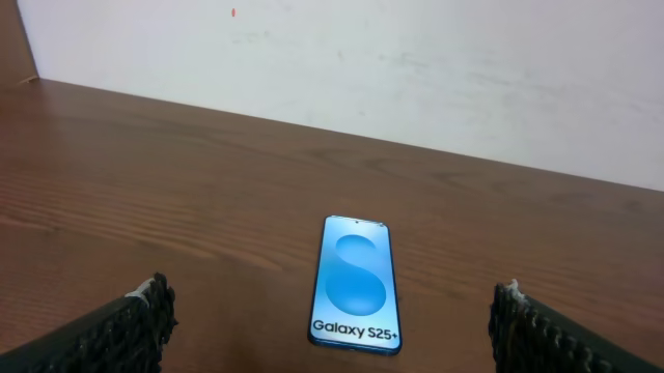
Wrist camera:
In this image, is the phone @ x=356, y=284 less than 490 millimetres from the tips of the fingers?
Yes.
